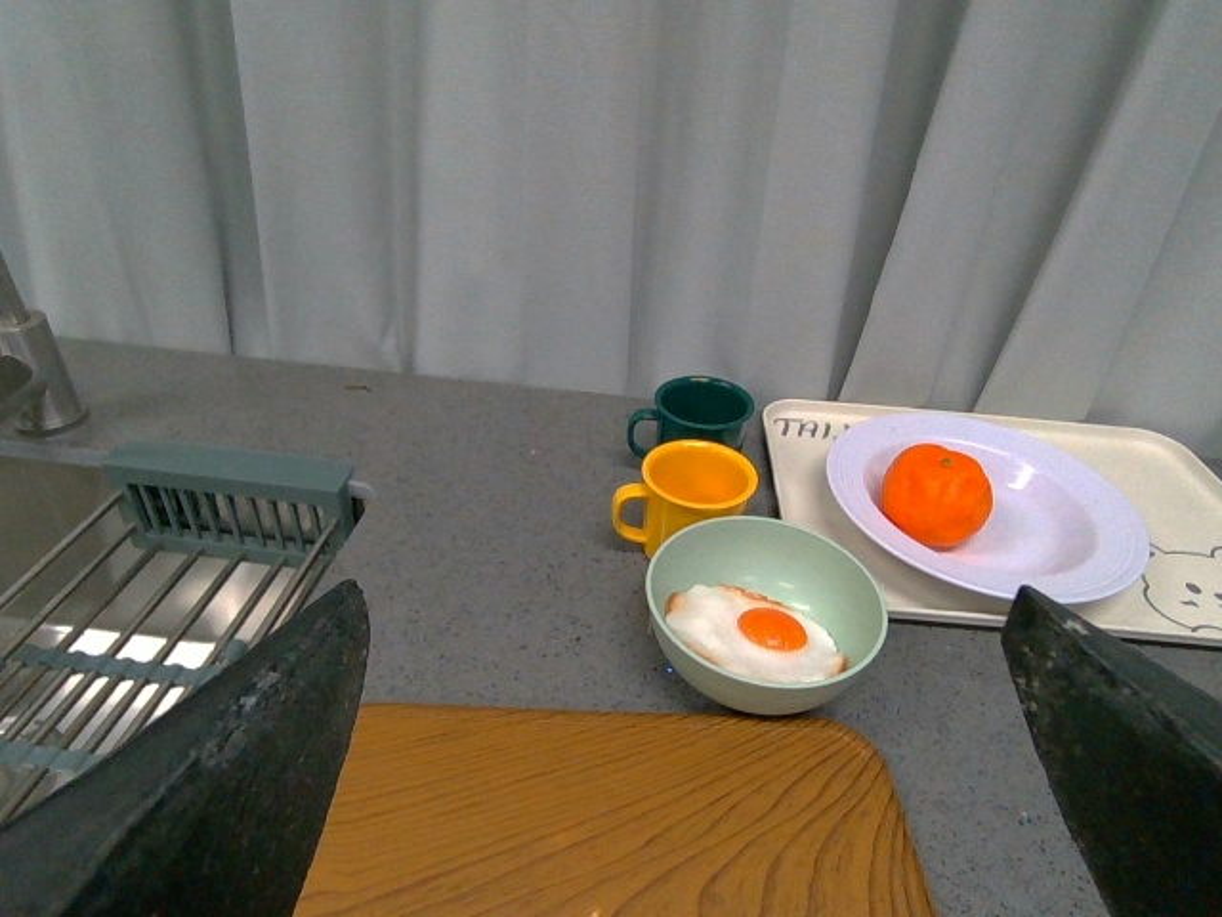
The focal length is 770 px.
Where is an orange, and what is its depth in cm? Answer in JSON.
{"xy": [938, 495], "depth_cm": 52.3}
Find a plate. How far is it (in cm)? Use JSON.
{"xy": [1051, 547], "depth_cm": 56.5}
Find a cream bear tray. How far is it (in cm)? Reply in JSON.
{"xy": [1177, 574], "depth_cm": 54.7}
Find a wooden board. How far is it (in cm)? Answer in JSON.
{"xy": [613, 820], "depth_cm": 35.3}
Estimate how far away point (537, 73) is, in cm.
57.6
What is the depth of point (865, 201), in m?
0.611
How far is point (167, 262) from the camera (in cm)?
70.1
